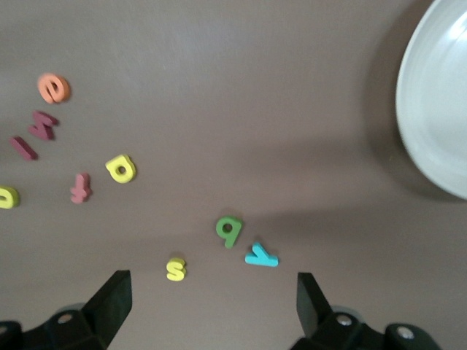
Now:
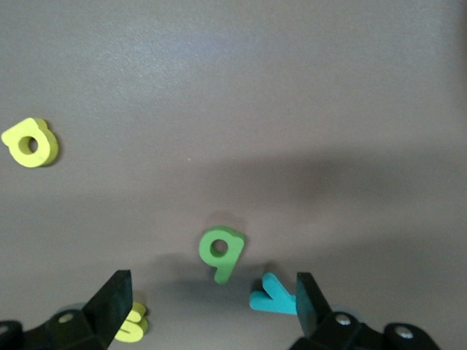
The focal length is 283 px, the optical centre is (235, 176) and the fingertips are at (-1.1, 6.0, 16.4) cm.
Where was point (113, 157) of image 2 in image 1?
[166, 175]
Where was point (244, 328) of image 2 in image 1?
[242, 274]
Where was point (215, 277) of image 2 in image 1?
[225, 244]
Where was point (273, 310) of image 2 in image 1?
[258, 264]
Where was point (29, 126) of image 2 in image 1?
[122, 160]
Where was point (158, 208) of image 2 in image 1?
[192, 205]
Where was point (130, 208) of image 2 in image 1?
[176, 205]
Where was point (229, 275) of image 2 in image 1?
[233, 243]
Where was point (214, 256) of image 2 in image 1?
[224, 233]
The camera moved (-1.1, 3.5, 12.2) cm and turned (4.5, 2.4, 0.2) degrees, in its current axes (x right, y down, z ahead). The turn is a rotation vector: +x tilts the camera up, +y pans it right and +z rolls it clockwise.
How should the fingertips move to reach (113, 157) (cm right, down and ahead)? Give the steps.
In image 1: (166, 175)
Lens distortion: small
With the camera's turn undone = (166, 175) rotated by (-4.5, -2.4, -0.2) degrees = (153, 198)
Disparity in y = 198 - 157 = 41 px
Pixels from centre = 198 - 176 = 22 px
Depth = (focal length * move down - pixels from centre * move ahead) / disparity = (283 * 3.5 - 22 * 12.2) / 41 = (990.5 - 268.4) / 41 = 722.1 / 41 = 17.6 cm
Right of the camera = (x - centre x) * depth / focal length = (113 - 235) * 17.6 / 283 = -7.6 cm
Down from the camera = (y - centre y) * depth / focal length = (157 - 176) * 17.6 / 283 = -1.2 cm
From the fingertips = (right, down, depth) - fingertips = (-7.6, -1.2, 17.6) - (-1.1, 6.0, 16.4) = (-6.5, -7.2, 1.2) cm
If I closed now, would that point be between the fingertips? no
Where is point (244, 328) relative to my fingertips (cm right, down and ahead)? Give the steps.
In image 1: (242, 274)
Lens distortion: small
With the camera's turn undone = (242, 274) rotated by (-4.5, -2.4, -0.2) degrees = (231, 300)
Disparity in y = 300 - 328 = -28 px
Pixels from centre = 300 - 176 = 124 px
Depth = (focal length * move down - pixels from centre * move ahead) / disparity = (283 * 3.5 - 124 * 12.2) / (-28) = (990.5 - 1512.8) / (-28) = -522.3 / (-28) = 18.7 cm
Right of the camera = (x - centre x) * depth / focal length = (244 - 235) * 18.7 / 283 = 0.6 cm
Down from the camera = (y - centre y) * depth / focal length = (328 - 176) * 18.7 / 283 = 10.0 cm
From the fingertips = (right, down, depth) - fingertips = (0.6, 10.0, 18.7) - (-1.1, 6.0, 16.4) = (1.7, 4.0, 2.3) cm
If I closed now, would that point be between the fingertips? no
